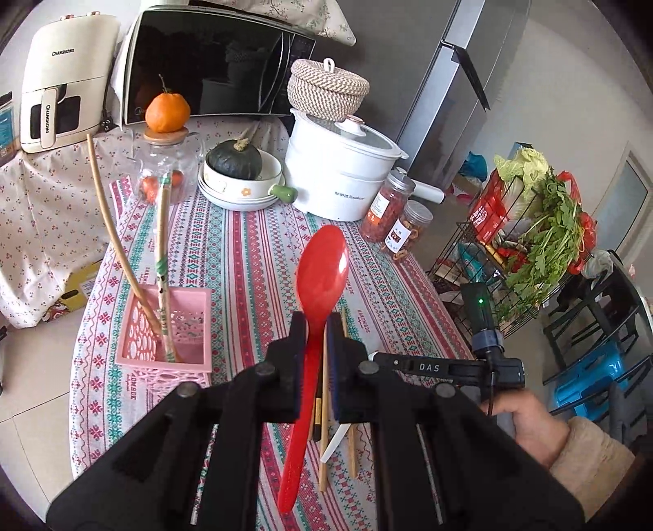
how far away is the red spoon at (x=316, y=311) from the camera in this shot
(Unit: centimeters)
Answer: Looks like 11.9 centimeters.
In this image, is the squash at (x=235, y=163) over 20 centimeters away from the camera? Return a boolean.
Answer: True
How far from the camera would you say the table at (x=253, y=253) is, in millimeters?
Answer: The camera is 386 millimeters from the table at (x=253, y=253).
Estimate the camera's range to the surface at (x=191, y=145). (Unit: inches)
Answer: It's about 15.5 inches away.
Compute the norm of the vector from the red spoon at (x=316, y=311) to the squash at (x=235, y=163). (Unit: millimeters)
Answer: Straight line: 351 millimeters.
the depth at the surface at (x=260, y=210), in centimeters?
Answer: 46.8 centimeters, roughly.
